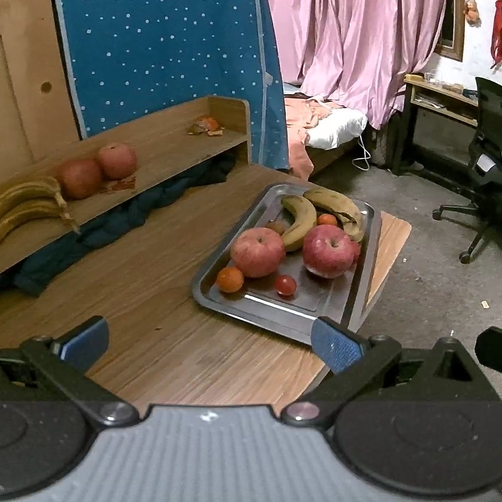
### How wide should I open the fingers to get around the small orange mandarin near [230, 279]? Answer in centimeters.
approximately 3.4 cm

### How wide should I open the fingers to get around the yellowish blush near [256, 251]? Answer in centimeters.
approximately 6.6 cm

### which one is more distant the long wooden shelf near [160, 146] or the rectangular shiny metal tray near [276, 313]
the long wooden shelf

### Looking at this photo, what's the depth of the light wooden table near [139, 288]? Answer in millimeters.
approximately 414 mm

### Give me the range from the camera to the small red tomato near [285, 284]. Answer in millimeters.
approximately 372 mm

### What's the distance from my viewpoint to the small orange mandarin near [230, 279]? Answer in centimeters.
approximately 38.0 cm

